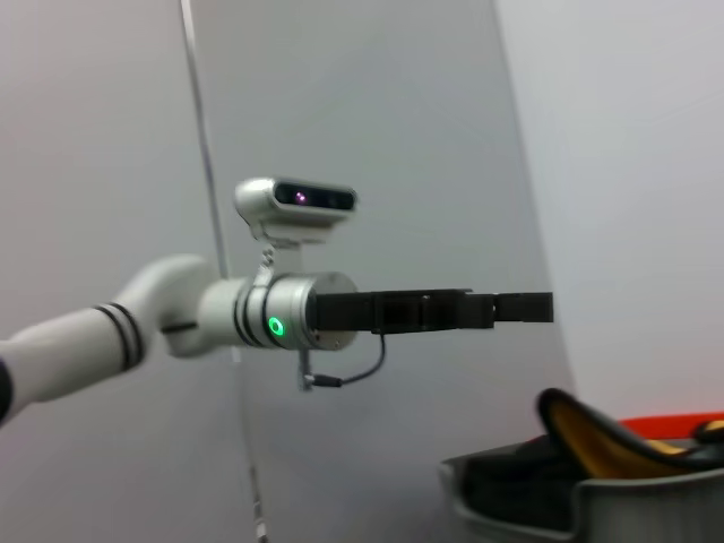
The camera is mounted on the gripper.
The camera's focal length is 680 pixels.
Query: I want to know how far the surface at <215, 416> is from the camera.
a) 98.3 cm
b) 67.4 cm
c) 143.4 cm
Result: b
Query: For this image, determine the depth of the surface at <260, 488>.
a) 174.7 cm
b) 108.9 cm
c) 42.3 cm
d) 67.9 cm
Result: d
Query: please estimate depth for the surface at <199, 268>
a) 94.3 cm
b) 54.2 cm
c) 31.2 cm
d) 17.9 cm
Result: b
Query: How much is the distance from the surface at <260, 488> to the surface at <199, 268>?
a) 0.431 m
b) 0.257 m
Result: b
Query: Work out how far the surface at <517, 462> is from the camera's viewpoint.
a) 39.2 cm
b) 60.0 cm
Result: b
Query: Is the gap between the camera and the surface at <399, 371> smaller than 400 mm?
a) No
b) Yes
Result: a
